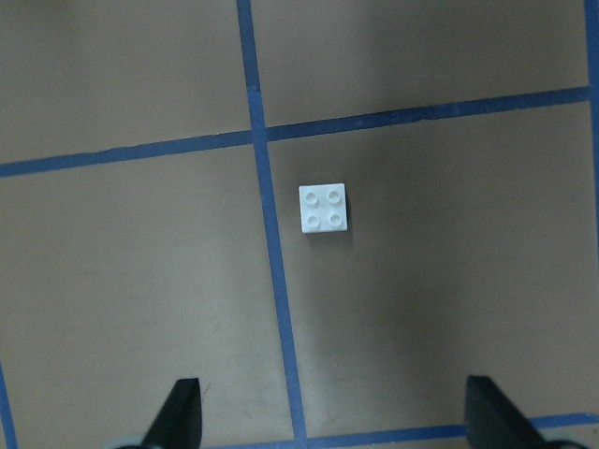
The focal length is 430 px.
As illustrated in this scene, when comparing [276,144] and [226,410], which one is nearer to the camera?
[276,144]

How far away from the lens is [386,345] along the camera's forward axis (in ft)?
1.086

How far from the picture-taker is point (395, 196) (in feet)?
1.043

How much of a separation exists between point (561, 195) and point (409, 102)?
12.8 cm

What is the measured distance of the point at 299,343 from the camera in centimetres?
33.5

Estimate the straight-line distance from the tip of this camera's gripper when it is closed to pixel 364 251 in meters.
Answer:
0.171

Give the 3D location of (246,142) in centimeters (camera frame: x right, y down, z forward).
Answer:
(-4.2, -6.0, 32.0)

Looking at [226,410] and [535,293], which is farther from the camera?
[226,410]

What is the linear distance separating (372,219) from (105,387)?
0.253 metres

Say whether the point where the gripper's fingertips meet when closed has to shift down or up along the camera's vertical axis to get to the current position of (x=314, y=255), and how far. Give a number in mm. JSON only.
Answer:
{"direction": "up", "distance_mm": 34}

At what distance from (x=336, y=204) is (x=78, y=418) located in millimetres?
276

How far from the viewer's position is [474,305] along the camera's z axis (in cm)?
32.3

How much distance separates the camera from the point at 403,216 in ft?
1.047

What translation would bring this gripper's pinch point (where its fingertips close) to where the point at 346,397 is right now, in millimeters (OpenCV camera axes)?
(22, 77, 177)

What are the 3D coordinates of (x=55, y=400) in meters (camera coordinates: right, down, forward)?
(-0.203, 0.145, 0.354)

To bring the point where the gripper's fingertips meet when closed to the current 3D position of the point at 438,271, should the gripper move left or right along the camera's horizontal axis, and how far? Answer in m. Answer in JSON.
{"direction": "right", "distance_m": 0.089}

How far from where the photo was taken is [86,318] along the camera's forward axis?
0.344 metres

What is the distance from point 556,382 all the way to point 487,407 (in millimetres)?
249

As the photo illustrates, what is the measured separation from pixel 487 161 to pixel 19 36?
1.176ft

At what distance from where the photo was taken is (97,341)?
0.346 m

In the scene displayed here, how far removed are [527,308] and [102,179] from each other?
0.334 m

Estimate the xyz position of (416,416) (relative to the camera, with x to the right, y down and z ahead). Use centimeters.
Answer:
(8.8, 15.0, 33.6)

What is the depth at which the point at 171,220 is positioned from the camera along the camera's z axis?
0.331m

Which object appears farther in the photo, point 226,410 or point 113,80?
point 226,410

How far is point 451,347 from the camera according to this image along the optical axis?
1.075ft
